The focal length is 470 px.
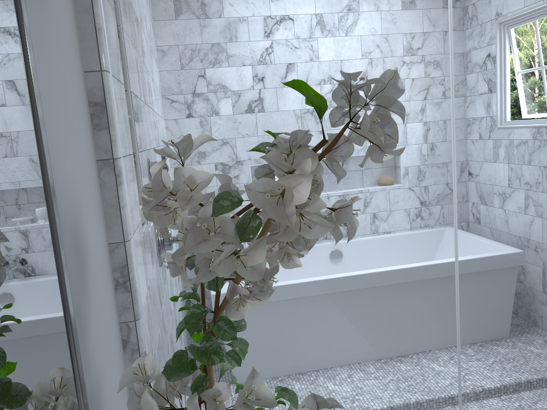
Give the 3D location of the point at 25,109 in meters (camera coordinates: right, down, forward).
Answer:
(-0.23, -0.09, 0.44)

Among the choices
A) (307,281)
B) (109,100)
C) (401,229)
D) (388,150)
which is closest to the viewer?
(388,150)

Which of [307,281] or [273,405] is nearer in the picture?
[273,405]

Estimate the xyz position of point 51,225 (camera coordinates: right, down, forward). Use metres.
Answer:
(-0.23, 0.02, 0.48)

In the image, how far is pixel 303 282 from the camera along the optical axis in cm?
422

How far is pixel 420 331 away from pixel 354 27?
356cm

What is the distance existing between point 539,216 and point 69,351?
4.34 meters

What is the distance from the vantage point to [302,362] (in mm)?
3969

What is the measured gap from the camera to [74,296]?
635 millimetres

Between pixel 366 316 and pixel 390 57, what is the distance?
9.99 ft

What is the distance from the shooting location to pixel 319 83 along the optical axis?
5.50 m

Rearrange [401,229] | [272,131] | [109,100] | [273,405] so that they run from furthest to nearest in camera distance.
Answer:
[272,131] > [401,229] > [109,100] > [273,405]

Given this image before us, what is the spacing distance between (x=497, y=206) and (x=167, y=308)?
3158mm

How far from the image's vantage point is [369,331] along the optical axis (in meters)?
3.89

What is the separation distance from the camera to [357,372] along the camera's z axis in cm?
372

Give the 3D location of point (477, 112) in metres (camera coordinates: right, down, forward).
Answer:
(2.15, -0.98, 4.99)

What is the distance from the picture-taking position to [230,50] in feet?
18.8

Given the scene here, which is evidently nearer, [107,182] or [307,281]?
[107,182]

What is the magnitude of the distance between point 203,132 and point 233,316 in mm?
5145

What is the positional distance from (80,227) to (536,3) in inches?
208

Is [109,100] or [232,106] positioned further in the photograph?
[232,106]

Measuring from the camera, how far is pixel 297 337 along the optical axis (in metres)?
4.06

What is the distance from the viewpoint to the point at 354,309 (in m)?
3.99
